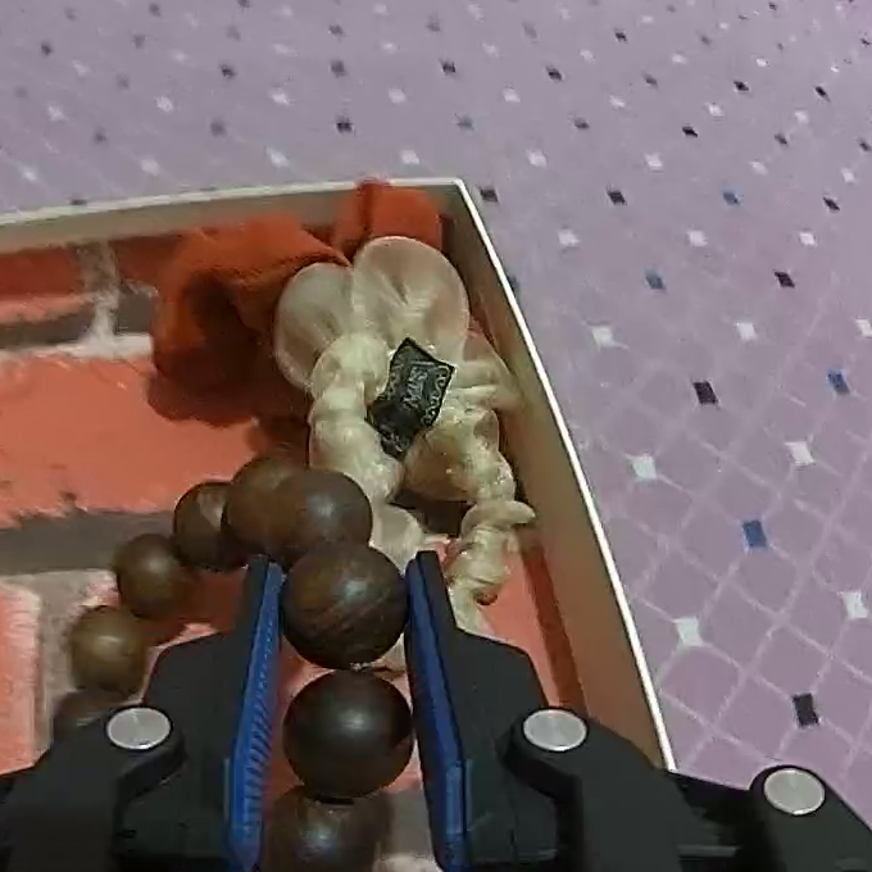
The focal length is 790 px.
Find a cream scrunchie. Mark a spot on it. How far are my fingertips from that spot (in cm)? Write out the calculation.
Where the fingertips would meet: at (338, 603), depth ~ 12.9 cm
Cream scrunchie: at (344, 318), depth ~ 18.0 cm
Ahead = object depth - fingertip depth = 18.0 - 12.9 = 5.1 cm
Right of the fingertips ~ 0.2 cm
Down from the fingertips ~ -5.2 cm
Total distance = sqrt(ahead**2 + right**2 + down**2) = sqrt(5.1**2 + 0.2**2 + (-5.2)**2) = 7.3 cm
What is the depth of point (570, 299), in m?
0.26
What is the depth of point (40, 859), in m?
0.06
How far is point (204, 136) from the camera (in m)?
0.32
